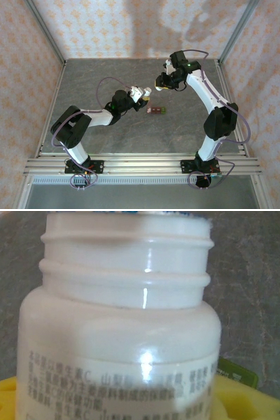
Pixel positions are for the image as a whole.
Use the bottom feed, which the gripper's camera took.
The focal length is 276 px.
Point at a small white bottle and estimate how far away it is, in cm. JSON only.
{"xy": [121, 343], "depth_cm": 4.9}
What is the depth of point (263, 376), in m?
0.235
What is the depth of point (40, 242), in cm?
43.0
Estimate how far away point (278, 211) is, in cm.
44.6
